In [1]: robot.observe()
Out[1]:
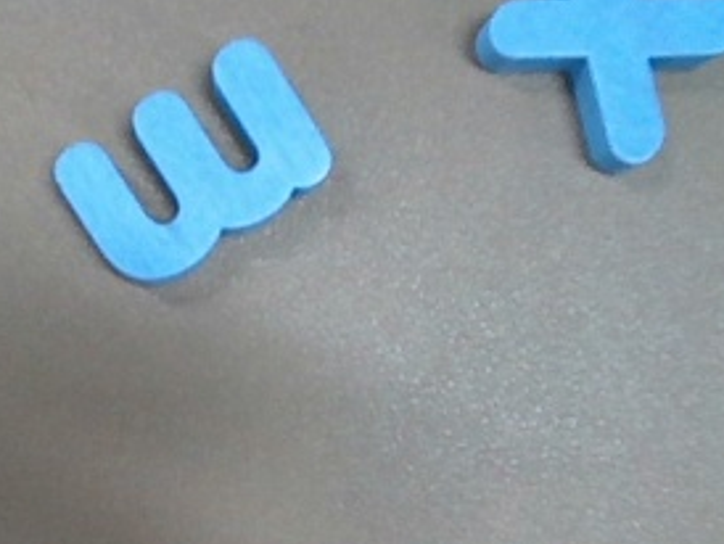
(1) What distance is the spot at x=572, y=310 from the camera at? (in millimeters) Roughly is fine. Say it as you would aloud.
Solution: One hundred sixty-four millimetres.
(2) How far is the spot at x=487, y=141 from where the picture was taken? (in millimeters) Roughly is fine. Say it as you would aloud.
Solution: One hundred sixty-five millimetres.
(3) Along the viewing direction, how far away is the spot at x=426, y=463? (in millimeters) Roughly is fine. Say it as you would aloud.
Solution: One hundred fifty-nine millimetres.
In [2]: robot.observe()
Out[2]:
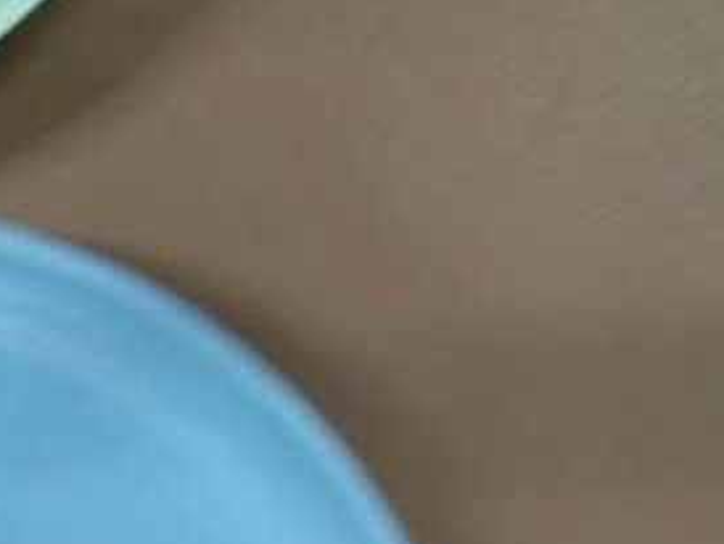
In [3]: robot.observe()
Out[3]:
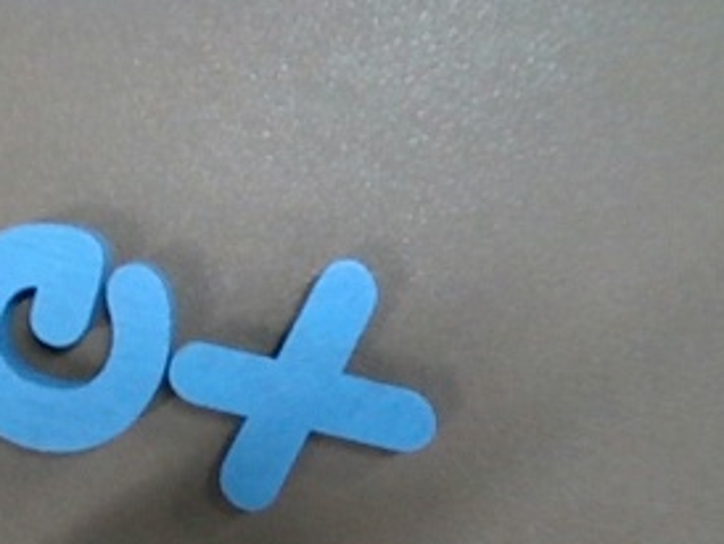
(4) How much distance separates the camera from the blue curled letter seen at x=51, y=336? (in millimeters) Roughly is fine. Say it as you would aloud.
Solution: One hundred thirty-nine millimetres.
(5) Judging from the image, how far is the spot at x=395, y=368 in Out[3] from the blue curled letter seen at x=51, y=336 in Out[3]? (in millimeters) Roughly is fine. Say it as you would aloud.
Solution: Fifty millimetres.
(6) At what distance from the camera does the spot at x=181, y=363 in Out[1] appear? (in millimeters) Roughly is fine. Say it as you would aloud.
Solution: One hundred fifty-five millimetres.
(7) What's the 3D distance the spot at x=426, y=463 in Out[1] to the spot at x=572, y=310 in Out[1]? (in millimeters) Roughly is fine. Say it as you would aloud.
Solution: Thirty-three millimetres.
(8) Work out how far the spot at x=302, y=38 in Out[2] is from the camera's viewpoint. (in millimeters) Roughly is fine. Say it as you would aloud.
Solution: One hundred eighty-four millimetres.
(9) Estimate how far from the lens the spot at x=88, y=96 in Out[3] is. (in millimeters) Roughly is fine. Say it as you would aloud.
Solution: One hundred forty-six millimetres.
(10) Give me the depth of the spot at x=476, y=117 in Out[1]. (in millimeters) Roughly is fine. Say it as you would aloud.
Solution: One hundred sixty-five millimetres.
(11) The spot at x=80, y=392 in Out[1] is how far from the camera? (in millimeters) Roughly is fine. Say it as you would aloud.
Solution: One hundred fifty-two millimetres.
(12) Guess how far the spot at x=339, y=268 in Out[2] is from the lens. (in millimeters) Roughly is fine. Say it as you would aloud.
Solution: One hundred eighty-five millimetres.
